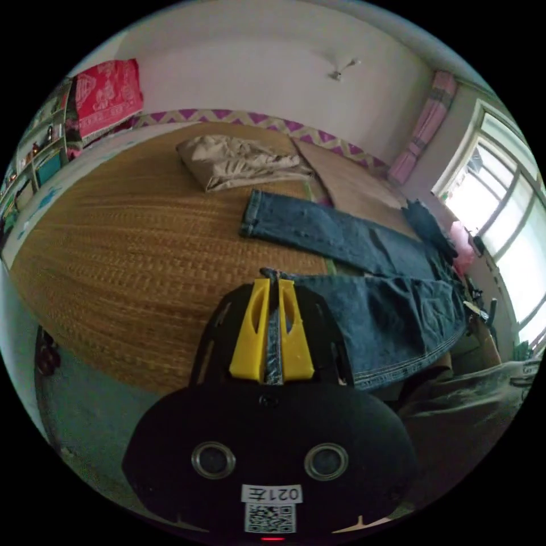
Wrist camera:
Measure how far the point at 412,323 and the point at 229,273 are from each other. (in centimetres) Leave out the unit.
38.7
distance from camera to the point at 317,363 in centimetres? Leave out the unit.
6.5
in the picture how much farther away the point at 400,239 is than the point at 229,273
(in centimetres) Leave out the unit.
28.7
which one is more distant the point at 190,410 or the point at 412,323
point at 412,323
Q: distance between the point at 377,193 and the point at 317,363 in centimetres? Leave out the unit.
118.3
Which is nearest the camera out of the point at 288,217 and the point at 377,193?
point at 288,217
